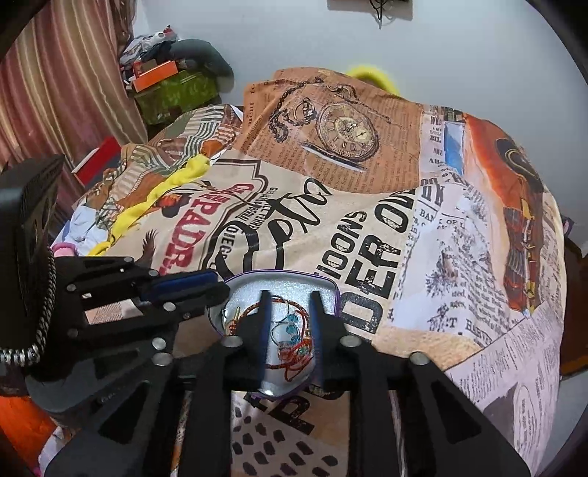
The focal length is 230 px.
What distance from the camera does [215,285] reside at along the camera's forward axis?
0.148m

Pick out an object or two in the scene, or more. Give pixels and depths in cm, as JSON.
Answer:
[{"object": "tin", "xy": [286, 282], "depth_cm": 17.3}]

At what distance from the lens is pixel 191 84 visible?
1097 mm

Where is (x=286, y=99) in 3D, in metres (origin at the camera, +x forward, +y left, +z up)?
(0.378, 0.001, 0.277)

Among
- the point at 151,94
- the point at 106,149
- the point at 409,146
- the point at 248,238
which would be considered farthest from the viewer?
the point at 151,94

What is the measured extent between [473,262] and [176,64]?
155.2 cm

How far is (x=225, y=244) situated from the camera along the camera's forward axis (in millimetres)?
229

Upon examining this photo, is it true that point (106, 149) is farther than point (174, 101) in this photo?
No

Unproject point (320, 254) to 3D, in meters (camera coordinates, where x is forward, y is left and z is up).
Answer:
(0.207, -0.031, -0.011)

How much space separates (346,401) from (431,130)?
56.5cm

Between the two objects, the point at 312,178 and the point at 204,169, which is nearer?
the point at 312,178

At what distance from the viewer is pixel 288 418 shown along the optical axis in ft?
0.401

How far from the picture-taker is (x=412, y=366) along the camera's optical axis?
6.1cm

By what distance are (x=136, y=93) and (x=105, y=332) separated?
163.2 centimetres

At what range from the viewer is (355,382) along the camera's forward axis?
2.45 inches

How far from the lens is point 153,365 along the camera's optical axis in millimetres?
62

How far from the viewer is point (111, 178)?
0.637 meters

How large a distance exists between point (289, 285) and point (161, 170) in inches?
28.45
